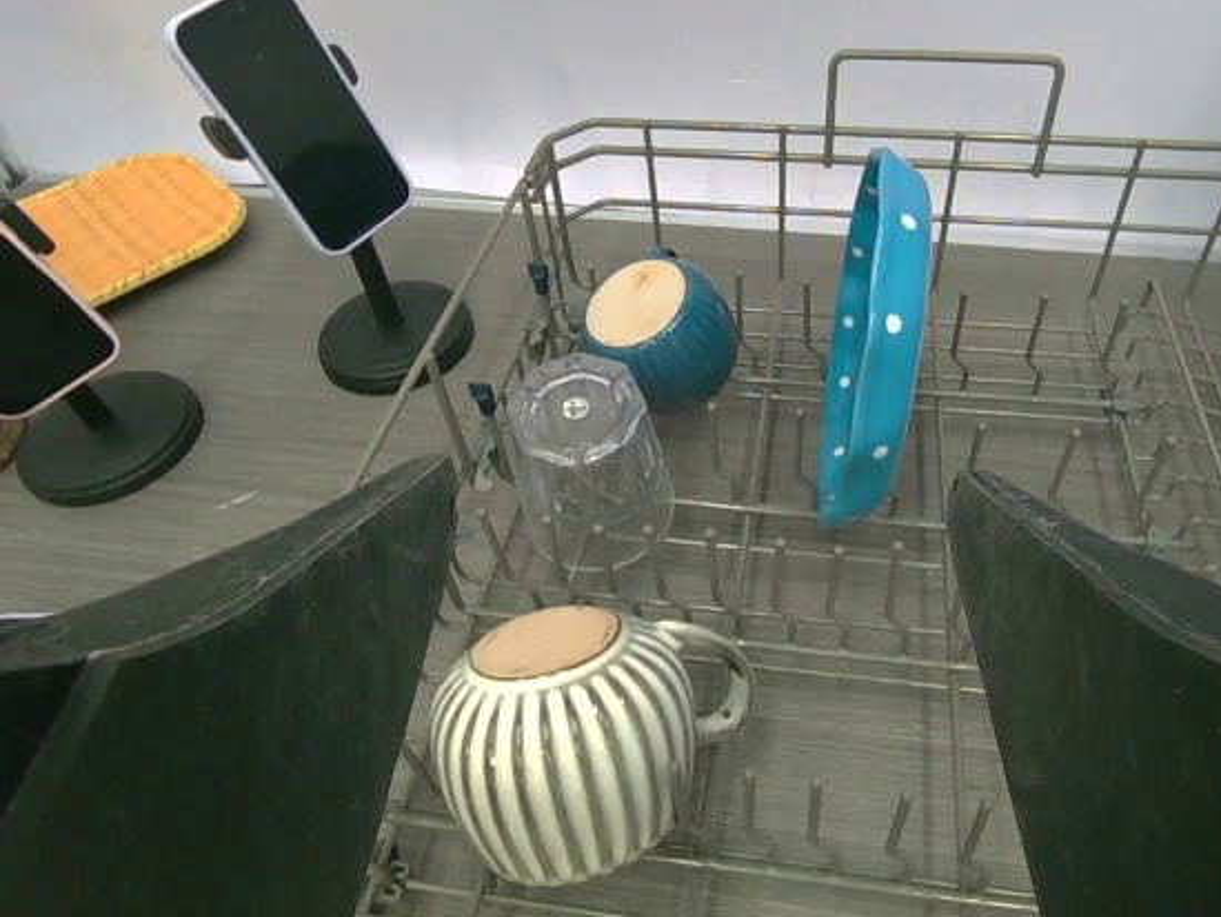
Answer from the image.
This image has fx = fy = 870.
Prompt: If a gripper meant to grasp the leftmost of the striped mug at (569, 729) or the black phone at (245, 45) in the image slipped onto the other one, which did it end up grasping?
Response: The striped mug

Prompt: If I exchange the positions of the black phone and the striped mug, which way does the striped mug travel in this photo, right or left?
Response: Left

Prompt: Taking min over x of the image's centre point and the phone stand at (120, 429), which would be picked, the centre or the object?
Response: The object

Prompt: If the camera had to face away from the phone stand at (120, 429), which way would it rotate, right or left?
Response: Right

